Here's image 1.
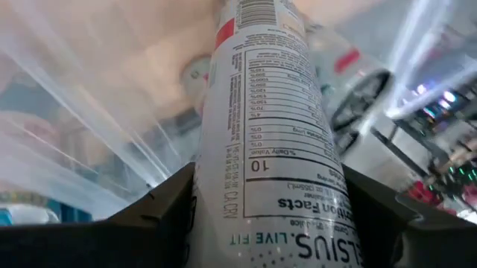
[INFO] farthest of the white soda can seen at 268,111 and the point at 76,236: white soda can seen at 268,111
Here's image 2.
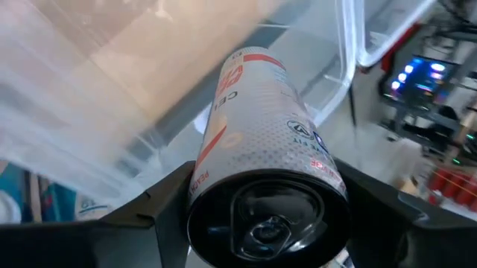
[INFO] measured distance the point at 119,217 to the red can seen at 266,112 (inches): 2.6
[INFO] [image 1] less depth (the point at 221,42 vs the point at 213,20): point at 221,42
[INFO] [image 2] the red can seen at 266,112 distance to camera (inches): 4.0
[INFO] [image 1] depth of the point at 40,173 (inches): 10.1
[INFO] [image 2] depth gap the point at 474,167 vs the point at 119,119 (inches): 94.5
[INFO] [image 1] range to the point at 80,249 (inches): 1.4
